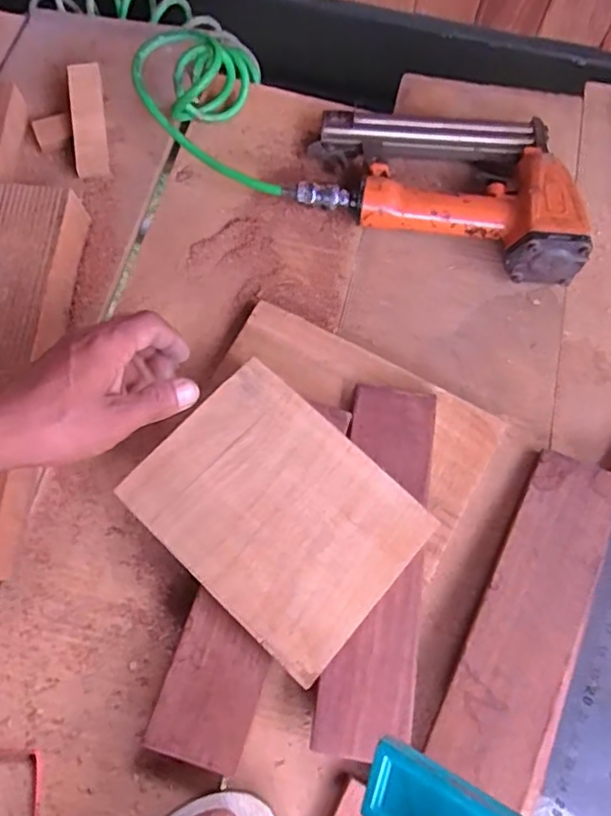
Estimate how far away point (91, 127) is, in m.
0.56
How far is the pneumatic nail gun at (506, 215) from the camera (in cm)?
54.3
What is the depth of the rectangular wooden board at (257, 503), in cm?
43.4
